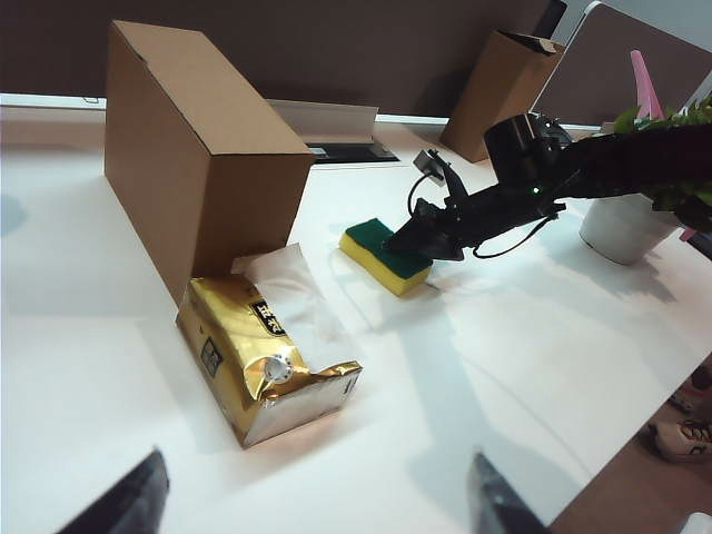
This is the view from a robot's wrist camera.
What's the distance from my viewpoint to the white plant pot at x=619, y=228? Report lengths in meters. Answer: 0.886
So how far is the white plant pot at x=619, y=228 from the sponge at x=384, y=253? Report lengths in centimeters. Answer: 50.0
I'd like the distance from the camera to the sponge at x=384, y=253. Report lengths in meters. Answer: 0.618
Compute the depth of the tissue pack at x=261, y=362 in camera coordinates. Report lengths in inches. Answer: 14.9
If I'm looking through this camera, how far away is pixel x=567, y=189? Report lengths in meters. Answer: 0.511
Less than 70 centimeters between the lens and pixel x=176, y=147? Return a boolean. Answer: True
